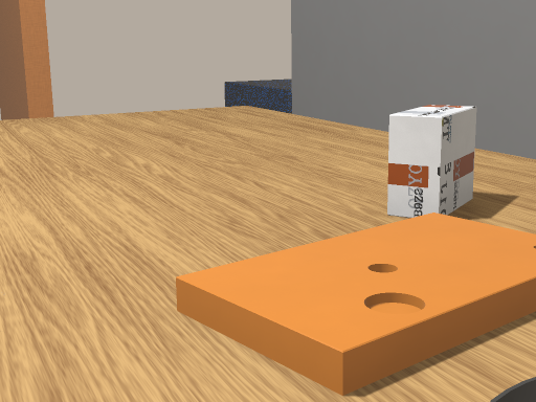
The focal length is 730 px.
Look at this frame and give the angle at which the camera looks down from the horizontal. 13°.
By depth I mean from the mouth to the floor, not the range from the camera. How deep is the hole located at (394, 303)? 0.5 cm.
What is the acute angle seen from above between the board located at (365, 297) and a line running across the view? 39°.
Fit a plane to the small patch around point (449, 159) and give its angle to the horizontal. 90°.
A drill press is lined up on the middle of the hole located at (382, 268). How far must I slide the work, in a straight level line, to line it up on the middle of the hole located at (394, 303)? 5.3 cm.
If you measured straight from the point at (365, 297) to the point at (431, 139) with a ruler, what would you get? 23.8 cm.
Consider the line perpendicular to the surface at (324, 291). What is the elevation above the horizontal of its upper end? 90°.
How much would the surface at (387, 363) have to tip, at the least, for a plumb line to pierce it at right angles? 90°.
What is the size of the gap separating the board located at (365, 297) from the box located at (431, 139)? 4.9 cm.
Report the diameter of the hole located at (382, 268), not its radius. 1.6 cm.
